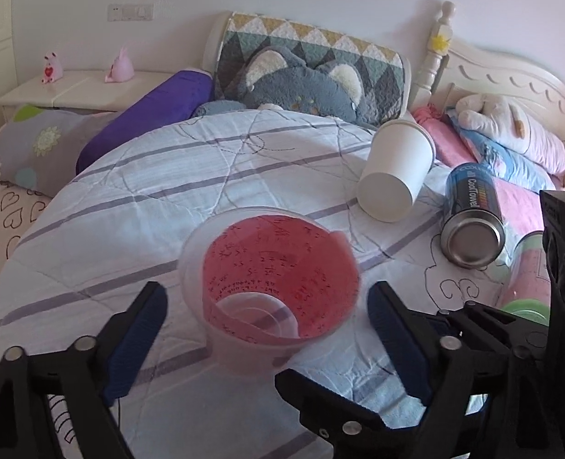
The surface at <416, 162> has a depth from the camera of 23.6 centimeters.
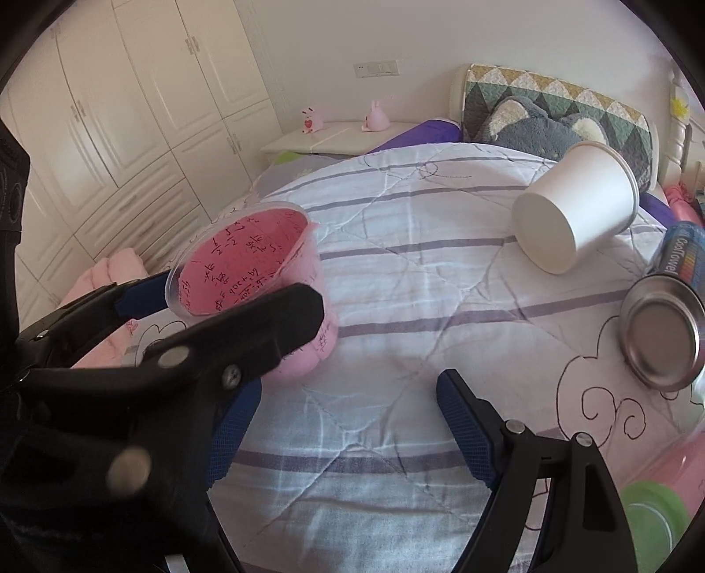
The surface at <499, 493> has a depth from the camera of 4.7 centimeters.
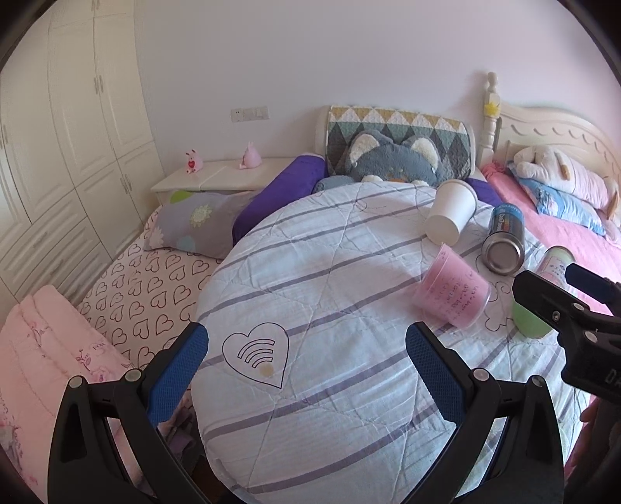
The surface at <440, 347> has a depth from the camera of 8.2 centimeters.
